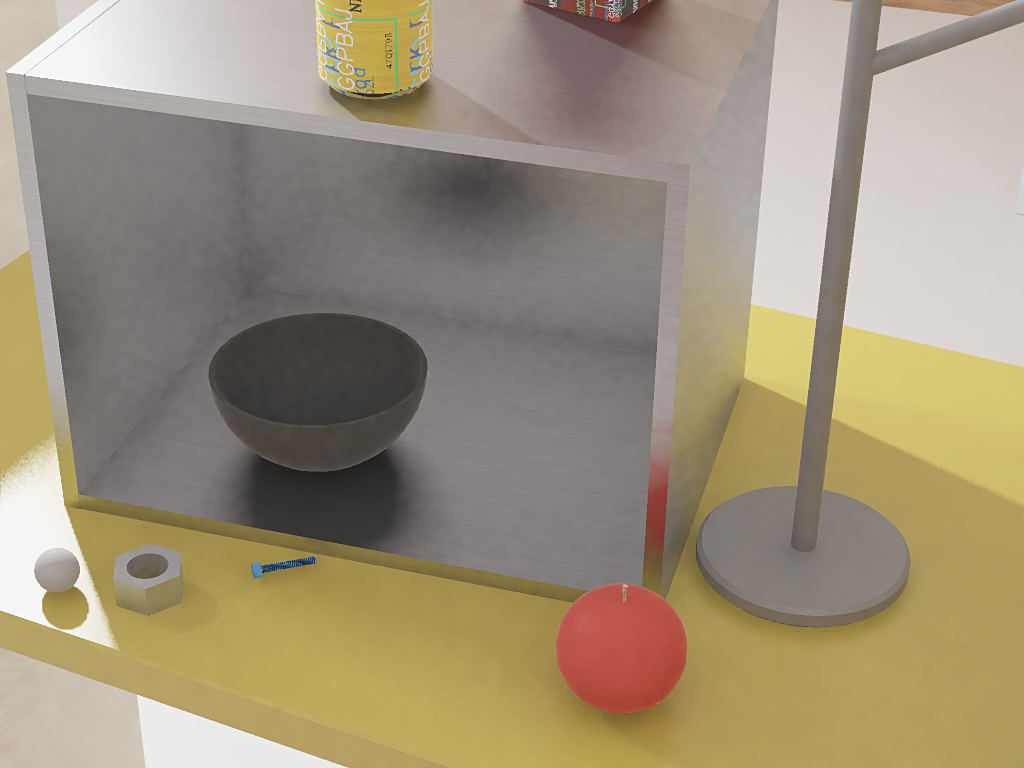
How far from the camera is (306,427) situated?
118.7cm

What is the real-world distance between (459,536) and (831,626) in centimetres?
23.2

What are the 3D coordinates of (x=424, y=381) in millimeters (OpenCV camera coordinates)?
(-56, -2, 1235)

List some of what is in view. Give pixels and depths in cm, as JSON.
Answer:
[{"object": "bolt", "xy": [278, 566], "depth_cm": 117.4}, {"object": "bowl", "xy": [318, 388], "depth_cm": 130.9}]

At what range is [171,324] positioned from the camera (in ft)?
4.339

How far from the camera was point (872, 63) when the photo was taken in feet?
3.319

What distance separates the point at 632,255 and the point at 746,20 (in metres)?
0.238

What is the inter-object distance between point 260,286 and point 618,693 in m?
0.535

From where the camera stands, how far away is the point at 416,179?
136.5 centimetres

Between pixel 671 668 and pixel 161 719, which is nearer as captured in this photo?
pixel 671 668

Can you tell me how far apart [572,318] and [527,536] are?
243 millimetres

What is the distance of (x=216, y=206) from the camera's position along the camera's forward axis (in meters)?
1.366

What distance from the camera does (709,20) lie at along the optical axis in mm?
1155

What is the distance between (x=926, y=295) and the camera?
312.4cm

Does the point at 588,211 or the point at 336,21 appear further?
the point at 588,211

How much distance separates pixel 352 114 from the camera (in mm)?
1034

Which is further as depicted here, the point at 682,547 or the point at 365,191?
the point at 365,191

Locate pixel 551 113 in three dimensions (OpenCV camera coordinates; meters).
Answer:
(0.021, -0.145, 1.039)
